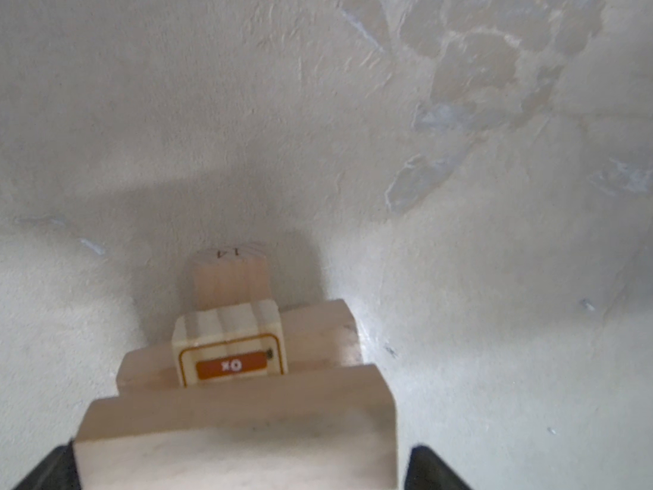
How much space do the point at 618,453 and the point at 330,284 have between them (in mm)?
148

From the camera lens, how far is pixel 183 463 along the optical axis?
0.313ft

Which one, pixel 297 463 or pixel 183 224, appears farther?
pixel 183 224

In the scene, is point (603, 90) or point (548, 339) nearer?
point (603, 90)

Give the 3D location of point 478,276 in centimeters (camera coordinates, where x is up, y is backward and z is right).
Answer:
(-1.0, -16.8, 5.5)

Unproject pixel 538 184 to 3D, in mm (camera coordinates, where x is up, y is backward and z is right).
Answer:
(22, -162, 74)

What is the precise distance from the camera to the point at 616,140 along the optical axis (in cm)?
16.4

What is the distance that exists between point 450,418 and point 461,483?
103 millimetres

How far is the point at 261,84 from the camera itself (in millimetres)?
127

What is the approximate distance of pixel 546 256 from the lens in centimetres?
17.2

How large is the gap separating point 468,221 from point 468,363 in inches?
2.17

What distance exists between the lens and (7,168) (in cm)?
11.4

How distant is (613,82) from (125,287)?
0.18 meters

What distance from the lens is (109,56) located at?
112mm

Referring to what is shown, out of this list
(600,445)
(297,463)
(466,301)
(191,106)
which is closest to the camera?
(297,463)

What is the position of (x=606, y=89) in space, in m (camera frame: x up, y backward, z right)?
(0.052, -0.157, 0.094)

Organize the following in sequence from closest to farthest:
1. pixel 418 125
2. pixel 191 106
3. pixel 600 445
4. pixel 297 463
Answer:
pixel 297 463, pixel 191 106, pixel 418 125, pixel 600 445

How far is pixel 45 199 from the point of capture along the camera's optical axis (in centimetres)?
12.0

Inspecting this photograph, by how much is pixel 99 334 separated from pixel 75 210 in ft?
0.15

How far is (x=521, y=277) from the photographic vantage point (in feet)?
0.57

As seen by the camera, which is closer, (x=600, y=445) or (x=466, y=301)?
(x=466, y=301)

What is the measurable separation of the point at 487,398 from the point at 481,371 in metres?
0.01

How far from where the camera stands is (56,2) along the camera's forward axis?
0.10 m
